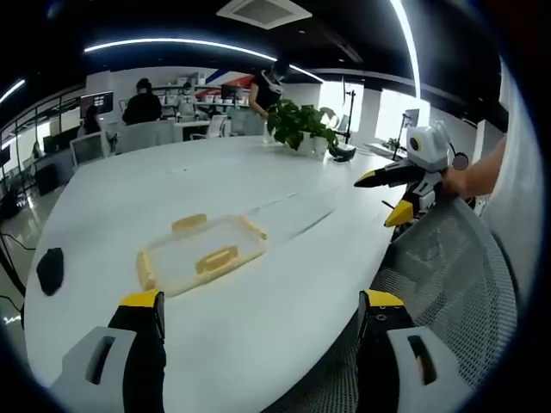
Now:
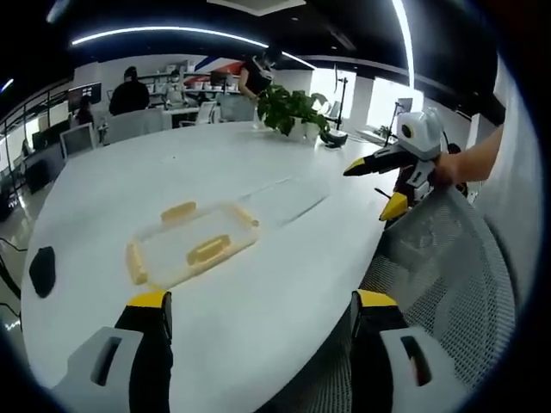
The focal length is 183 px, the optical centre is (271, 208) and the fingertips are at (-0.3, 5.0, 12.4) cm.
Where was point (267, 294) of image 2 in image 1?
[273, 304]
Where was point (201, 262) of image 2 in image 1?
[209, 272]
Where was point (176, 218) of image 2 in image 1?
[186, 229]
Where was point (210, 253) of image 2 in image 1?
[218, 263]
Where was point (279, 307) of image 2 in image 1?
[285, 316]
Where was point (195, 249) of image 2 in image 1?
[204, 258]
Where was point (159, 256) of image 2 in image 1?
[169, 265]
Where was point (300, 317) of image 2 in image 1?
[305, 326]
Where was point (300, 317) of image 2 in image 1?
[306, 326]
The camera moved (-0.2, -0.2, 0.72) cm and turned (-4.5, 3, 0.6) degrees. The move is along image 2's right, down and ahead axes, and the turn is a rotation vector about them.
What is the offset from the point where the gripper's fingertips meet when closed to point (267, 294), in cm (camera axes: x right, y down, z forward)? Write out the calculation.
Match in image 1: (273, 304)
Lens distortion: small
Corrected for the turn = (273, 304) rotated by (4.5, -3, -0.6) degrees = (264, 286)
Parallax in y = 286 - 294 = -8 px, too small to triangulate
Estimated depth ≈ 19.4 cm
Right of the camera ≈ -0.4 cm
Down from the camera ≈ 9.9 cm
Offset = (right, down, depth) - fingertips = (-0.4, 9.9, 19.4) - (-0.3, 5.0, 12.4) = (-0.1, 4.9, 7.0) cm
Between the fingers? no
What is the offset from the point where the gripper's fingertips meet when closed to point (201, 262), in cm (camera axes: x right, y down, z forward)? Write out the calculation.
Match in image 1: (209, 272)
Lens distortion: small
Corrected for the turn = (209, 272) rotated by (4.5, -3, -0.6) degrees = (200, 258)
Parallax in y = 258 - 262 = -4 px, too small to triangulate
Estimated depth ≈ 20.1 cm
Right of the camera ≈ -8.4 cm
Down from the camera ≈ 6.5 cm
Offset = (right, down, depth) - fingertips = (-8.4, 6.5, 20.1) - (-0.3, 5.0, 12.4) = (-8.1, 1.5, 7.7) cm
Between the fingers? no
